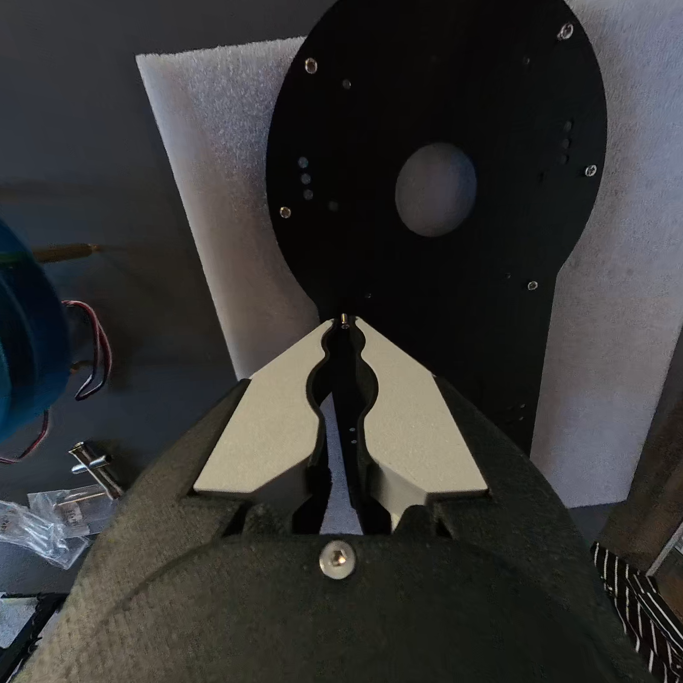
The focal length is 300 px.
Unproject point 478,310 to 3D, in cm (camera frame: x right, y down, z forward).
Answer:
(7.7, -1.7, 16.9)

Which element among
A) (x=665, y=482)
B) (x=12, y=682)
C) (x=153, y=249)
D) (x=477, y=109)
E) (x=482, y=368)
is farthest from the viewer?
(x=665, y=482)

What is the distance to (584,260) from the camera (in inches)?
6.69

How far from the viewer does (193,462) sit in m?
0.07

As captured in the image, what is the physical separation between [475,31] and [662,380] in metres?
0.24

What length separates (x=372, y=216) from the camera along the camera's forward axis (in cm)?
14.9

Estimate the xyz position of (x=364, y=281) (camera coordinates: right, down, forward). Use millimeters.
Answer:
(12, -31, 161)

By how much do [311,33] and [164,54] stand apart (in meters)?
0.06

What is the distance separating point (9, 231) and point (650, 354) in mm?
336

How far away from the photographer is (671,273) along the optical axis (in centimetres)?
17.4

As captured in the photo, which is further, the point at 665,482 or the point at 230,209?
the point at 665,482

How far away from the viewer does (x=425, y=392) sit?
0.292 ft

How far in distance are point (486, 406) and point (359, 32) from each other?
0.655 ft

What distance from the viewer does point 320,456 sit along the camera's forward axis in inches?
2.83

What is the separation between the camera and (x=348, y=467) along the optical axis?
0.21 meters

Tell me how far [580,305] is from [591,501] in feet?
0.58

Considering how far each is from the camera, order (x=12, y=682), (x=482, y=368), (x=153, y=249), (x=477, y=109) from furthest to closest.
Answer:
(x=482, y=368) → (x=153, y=249) → (x=477, y=109) → (x=12, y=682)

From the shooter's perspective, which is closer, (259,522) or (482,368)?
(259,522)

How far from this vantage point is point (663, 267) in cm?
17.3

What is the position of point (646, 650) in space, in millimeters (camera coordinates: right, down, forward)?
(977, 994, 931)

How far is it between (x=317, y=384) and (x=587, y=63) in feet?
0.58

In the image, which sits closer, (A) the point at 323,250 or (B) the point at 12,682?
(B) the point at 12,682

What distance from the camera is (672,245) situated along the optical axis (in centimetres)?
16.8
